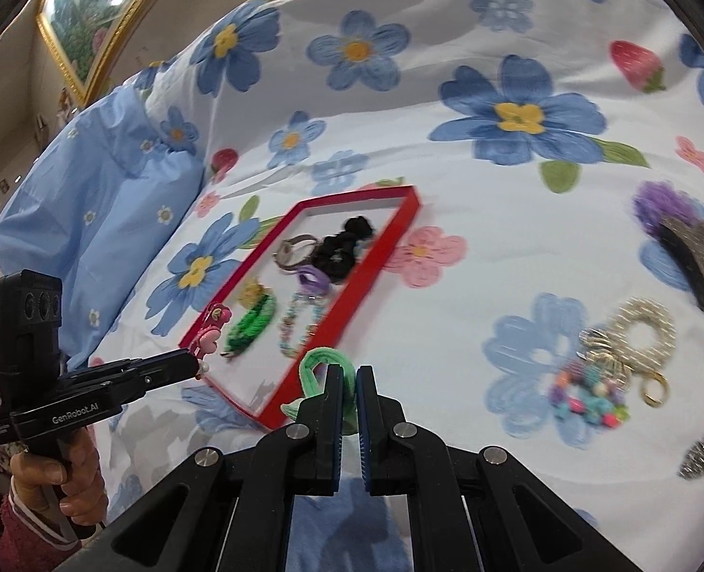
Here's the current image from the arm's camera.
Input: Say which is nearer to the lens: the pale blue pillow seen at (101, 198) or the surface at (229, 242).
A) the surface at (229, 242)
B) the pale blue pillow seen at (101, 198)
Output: A
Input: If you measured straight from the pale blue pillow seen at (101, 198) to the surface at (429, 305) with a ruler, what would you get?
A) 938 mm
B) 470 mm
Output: A
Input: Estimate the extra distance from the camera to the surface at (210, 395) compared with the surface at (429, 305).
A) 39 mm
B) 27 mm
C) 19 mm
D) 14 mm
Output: A
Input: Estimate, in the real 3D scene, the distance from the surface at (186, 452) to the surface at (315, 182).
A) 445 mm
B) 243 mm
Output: A
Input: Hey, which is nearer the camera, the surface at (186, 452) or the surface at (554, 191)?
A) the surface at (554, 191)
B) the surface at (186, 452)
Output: B
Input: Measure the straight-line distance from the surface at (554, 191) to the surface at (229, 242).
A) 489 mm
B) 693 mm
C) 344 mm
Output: A
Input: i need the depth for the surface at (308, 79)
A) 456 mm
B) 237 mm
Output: A
